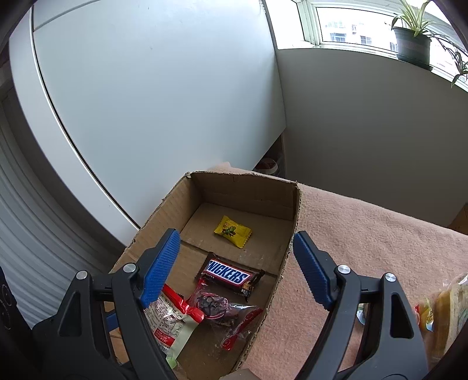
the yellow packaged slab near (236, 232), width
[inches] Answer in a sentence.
A gripper closing on the yellow packaged slab near (236, 232) needs an opening of about 1.0 inches.
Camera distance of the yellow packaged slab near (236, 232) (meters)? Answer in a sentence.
The yellow packaged slab near (236, 232) sits 0.223 meters from the camera.
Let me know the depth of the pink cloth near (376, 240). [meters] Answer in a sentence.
The pink cloth near (376, 240) lies at roughly 0.169 meters from the camera.
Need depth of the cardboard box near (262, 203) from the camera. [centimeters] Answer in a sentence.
From the viewpoint of this photo, the cardboard box near (262, 203) is 23.6 centimeters away.
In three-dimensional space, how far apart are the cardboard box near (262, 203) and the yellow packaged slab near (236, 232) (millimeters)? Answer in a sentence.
The real-world distance between the cardboard box near (262, 203) and the yellow packaged slab near (236, 232) is approximately 51 millimeters.
